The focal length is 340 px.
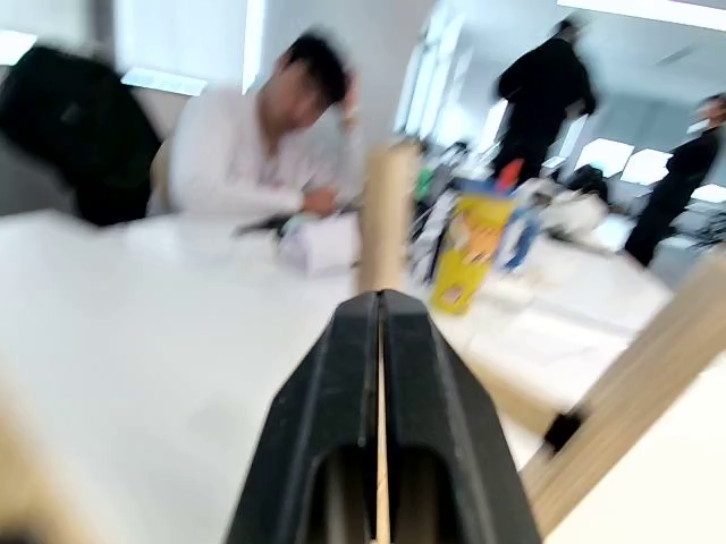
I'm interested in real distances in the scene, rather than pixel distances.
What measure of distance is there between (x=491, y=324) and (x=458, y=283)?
100 millimetres

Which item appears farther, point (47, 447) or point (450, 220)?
point (450, 220)

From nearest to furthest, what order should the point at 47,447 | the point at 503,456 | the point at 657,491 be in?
the point at 503,456
the point at 47,447
the point at 657,491

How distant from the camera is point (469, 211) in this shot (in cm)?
50.9

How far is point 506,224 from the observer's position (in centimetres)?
53.2

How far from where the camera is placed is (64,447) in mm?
260

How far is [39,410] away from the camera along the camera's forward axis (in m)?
0.282

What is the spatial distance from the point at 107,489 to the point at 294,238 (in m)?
0.451

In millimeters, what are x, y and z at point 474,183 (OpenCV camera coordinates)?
(161, -161, 527)

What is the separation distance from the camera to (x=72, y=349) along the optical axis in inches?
13.93

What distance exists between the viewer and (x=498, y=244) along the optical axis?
536 mm

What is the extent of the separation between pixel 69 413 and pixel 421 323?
35.1 centimetres

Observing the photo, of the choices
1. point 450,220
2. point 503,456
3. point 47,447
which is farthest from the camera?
point 450,220

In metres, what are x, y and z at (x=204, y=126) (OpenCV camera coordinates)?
(-0.393, -0.386, 0.824)

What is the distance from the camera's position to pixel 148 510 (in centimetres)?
23.1

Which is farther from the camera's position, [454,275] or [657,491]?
[454,275]

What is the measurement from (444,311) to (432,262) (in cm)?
9.6

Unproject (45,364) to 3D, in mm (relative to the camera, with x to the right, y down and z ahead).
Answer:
(-309, 73, 328)

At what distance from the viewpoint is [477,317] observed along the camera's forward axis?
599mm

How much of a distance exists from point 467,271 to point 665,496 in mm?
338

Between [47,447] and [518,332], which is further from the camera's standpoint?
[518,332]

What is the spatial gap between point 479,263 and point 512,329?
5.37 inches

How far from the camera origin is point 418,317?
74mm
